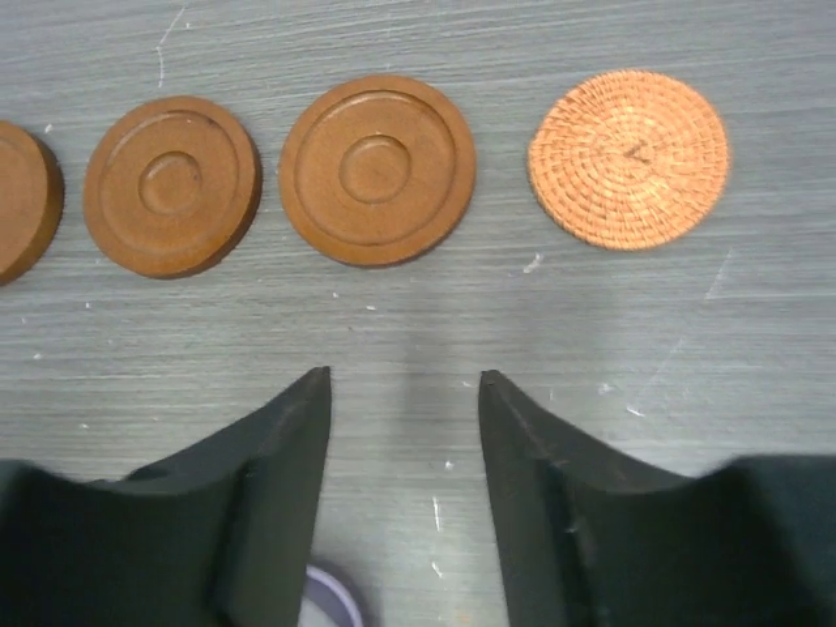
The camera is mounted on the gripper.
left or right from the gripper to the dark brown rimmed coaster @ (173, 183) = Left.
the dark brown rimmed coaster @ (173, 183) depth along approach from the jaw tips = 17 cm.
